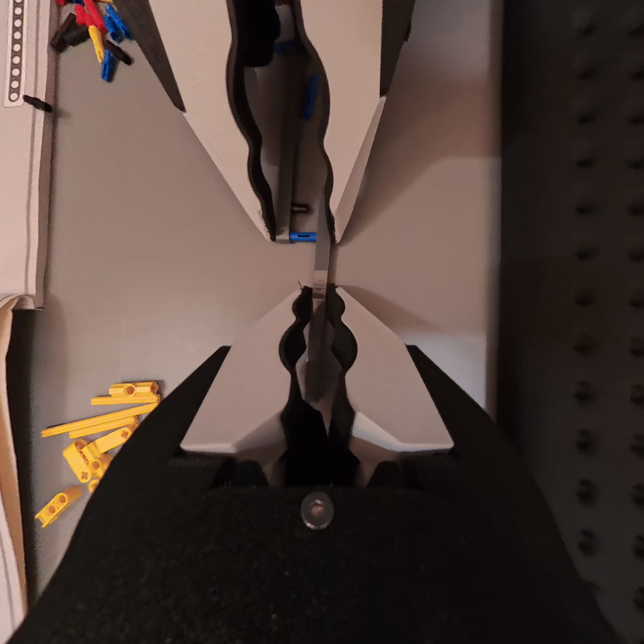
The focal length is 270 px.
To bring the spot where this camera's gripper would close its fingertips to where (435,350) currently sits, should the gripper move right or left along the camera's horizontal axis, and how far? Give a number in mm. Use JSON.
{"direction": "right", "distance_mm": 62}

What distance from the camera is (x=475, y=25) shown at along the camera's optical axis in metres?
0.154

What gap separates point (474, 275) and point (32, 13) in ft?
1.030

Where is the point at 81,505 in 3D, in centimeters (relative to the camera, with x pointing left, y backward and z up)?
(13.9, -15.6, -10.6)

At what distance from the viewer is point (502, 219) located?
0.475 ft

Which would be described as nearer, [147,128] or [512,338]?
[512,338]

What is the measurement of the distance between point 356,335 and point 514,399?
9.5 cm

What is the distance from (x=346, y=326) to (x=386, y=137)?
122 millimetres

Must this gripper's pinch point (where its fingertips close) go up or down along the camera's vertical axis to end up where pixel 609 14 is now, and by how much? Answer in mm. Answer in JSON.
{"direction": "up", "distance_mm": 133}

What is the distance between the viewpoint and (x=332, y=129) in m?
0.104

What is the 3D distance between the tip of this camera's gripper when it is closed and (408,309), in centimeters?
4.8

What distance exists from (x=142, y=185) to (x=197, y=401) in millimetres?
156

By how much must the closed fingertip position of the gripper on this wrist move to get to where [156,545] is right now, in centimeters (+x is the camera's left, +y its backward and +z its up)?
(2.8, 10.8, -5.2)

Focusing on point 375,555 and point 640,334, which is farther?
point 640,334

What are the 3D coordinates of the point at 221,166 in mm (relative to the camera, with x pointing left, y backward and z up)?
(44, -117, 67)

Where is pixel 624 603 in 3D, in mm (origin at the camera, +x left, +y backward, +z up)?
(-131, -117, -121)

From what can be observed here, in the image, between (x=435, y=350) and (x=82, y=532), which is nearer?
(x=82, y=532)

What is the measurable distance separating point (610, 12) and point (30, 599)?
434 millimetres

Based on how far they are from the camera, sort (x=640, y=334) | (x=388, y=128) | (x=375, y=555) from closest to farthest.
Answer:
(x=375, y=555)
(x=640, y=334)
(x=388, y=128)

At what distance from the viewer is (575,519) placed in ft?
0.394

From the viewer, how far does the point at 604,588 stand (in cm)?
11.8

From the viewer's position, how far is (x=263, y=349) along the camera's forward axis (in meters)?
0.094

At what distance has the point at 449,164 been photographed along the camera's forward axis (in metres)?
0.152

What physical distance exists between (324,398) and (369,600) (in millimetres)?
110

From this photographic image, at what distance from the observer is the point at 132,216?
163 mm

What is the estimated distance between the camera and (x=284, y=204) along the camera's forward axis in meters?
0.154

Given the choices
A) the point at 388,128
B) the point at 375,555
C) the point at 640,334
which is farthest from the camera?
the point at 388,128
